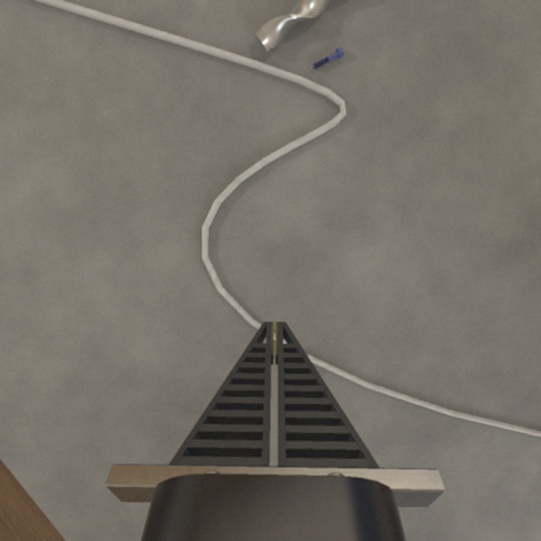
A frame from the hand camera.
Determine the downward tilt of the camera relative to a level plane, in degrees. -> 79
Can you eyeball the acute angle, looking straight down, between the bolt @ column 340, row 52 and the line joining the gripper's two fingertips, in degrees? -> 28
